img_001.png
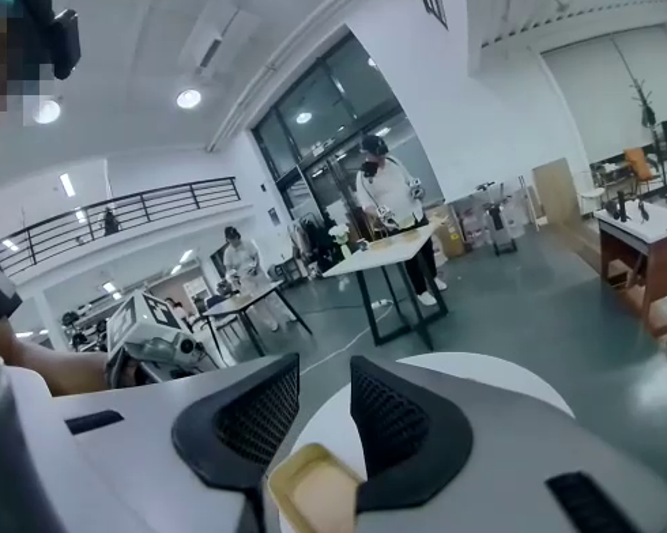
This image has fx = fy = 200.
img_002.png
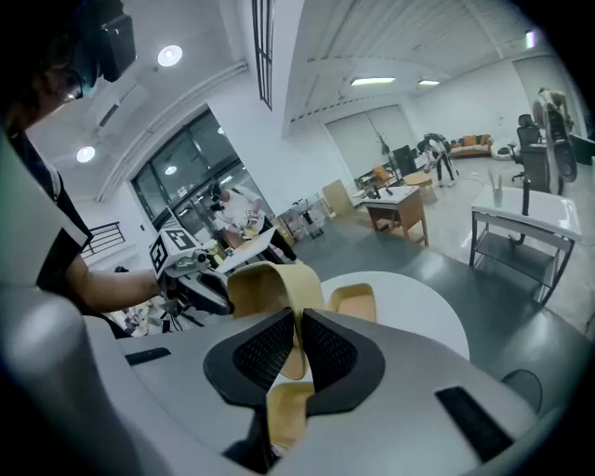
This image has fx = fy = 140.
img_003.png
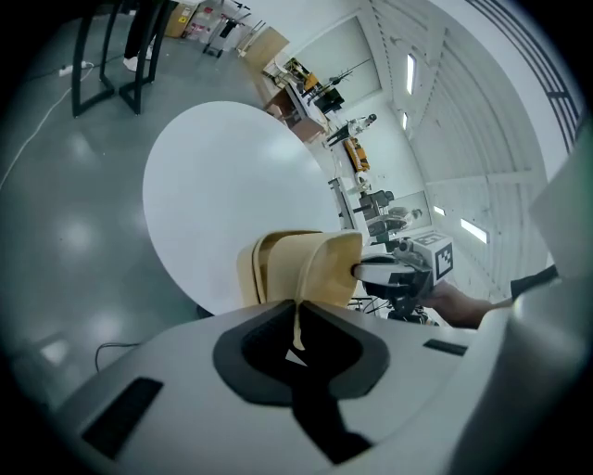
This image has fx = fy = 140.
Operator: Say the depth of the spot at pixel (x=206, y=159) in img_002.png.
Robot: 3.03 m
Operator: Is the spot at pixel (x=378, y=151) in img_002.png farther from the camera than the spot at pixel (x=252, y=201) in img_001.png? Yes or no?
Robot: no
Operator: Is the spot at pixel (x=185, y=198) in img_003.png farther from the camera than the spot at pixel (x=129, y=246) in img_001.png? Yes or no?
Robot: no
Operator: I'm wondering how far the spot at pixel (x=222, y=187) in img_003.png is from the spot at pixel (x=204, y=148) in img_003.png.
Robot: 0.07 m
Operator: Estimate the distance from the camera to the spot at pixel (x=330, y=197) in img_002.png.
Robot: 3.47 m
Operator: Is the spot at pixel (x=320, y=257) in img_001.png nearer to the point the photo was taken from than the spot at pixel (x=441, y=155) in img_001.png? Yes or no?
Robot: no
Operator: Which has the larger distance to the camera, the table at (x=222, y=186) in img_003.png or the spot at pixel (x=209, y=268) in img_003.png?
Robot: the table at (x=222, y=186) in img_003.png
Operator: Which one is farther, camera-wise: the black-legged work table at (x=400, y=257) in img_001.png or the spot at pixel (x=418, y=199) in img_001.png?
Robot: the spot at pixel (x=418, y=199) in img_001.png
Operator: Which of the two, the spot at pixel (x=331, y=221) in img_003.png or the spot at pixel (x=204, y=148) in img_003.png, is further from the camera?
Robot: the spot at pixel (x=331, y=221) in img_003.png
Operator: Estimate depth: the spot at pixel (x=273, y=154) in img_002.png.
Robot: 3.10 m
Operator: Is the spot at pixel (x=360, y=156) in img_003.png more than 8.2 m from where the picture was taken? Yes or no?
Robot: no
